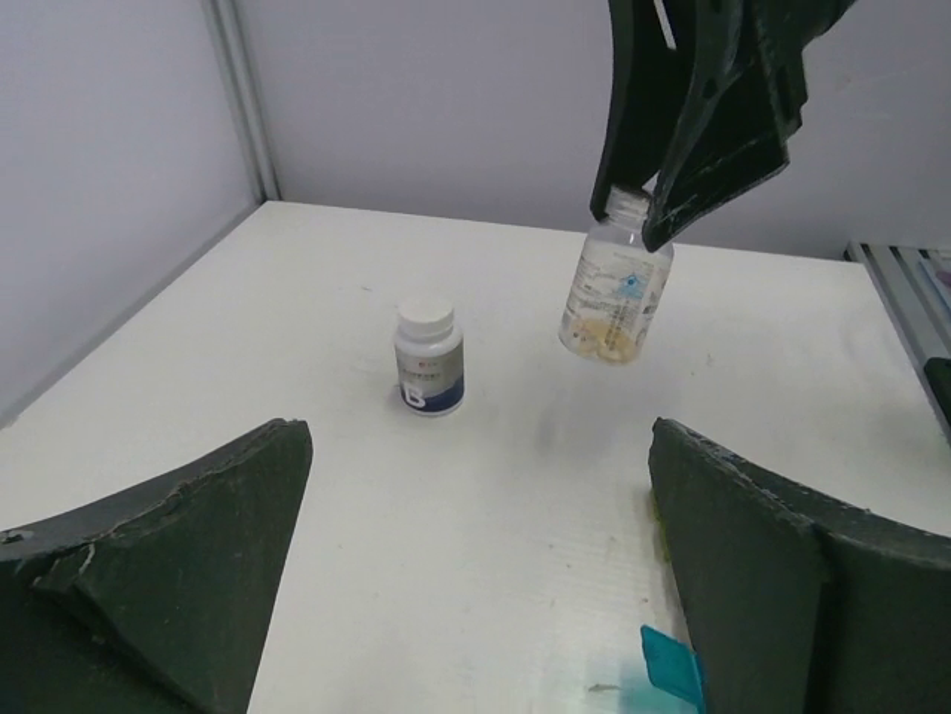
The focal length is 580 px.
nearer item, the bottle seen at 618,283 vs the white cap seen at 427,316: bottle
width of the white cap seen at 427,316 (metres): 0.04
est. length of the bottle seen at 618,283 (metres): 0.10
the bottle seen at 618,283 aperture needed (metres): 0.05
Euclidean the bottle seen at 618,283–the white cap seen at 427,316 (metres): 0.14
